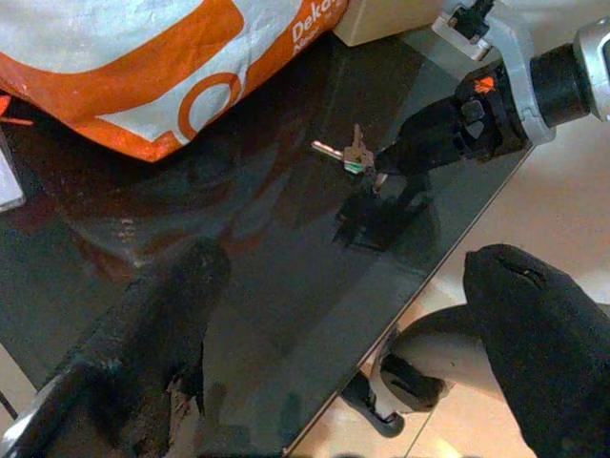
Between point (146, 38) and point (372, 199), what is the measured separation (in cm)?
18.9

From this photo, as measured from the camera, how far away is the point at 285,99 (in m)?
0.337

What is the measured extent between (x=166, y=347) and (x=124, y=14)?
184 mm

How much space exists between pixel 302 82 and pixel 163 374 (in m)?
0.325

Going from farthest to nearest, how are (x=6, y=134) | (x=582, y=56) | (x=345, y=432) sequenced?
(x=345, y=432) > (x=6, y=134) > (x=582, y=56)

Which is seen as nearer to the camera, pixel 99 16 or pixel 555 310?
pixel 555 310

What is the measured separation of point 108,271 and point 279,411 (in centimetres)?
13.4

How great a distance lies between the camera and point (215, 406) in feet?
0.716

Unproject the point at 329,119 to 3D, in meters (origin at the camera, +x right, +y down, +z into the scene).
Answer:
(0.017, -0.096, 0.338)

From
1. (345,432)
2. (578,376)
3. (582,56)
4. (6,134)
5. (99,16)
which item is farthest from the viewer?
(345,432)

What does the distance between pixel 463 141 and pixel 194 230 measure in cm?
18.8

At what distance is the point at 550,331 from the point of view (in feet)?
0.232

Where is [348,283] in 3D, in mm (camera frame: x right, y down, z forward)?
(27, 38, 273)

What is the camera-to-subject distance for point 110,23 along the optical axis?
0.614 ft

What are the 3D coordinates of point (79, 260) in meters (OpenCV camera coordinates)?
(-0.141, 0.019, 0.238)

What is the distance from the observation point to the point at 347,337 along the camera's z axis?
0.256m

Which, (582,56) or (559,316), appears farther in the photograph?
(582,56)

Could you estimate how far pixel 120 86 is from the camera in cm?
21.7

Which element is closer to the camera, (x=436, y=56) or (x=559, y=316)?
(x=559, y=316)

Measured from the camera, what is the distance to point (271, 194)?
29.2 cm

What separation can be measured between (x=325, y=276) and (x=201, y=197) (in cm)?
10.4

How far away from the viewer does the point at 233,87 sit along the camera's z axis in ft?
0.904

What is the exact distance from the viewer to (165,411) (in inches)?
2.76
